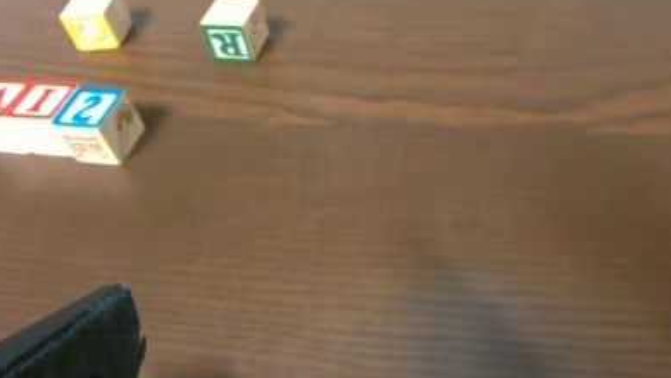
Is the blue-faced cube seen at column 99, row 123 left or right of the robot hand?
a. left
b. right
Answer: a.
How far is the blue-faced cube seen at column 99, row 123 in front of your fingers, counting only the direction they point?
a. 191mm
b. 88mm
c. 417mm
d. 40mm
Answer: a.
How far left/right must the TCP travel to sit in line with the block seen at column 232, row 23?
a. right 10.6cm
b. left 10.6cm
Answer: b.
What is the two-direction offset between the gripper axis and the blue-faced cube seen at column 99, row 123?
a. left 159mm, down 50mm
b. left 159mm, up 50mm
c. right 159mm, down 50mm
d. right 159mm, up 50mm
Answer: a.
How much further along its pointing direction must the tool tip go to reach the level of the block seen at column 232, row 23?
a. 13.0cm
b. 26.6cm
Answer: b.
